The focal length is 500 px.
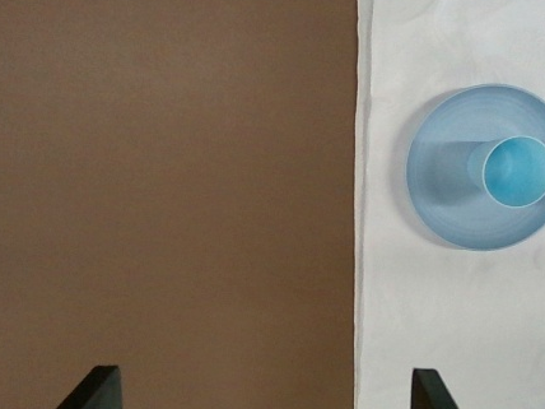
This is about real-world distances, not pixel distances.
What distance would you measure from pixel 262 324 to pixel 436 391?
0.53 meters

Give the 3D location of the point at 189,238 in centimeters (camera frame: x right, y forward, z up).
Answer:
(-10.6, 63.8, -4.4)

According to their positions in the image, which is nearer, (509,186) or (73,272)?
(509,186)

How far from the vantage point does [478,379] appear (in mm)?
632

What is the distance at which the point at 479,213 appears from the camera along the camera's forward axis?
59.3 cm

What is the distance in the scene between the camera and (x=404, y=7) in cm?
56.6

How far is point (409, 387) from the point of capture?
0.64 metres

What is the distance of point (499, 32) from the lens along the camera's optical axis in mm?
561

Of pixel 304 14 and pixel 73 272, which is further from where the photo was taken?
pixel 73 272

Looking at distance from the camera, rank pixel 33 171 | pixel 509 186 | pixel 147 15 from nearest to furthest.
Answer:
pixel 509 186 < pixel 147 15 < pixel 33 171

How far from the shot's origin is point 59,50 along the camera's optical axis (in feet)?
2.00

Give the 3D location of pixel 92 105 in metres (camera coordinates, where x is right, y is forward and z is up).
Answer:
(-0.221, 0.617, 0.122)

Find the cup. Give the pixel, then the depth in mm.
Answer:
(517,172), 551 mm

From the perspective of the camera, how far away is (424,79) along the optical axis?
578 millimetres

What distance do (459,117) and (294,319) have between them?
32.5 cm

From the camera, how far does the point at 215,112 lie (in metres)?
0.61

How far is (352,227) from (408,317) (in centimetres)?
14.0

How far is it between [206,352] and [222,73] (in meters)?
0.36

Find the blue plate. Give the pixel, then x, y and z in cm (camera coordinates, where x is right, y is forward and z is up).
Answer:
[456,218], at (22.6, 59.5, -1.7)
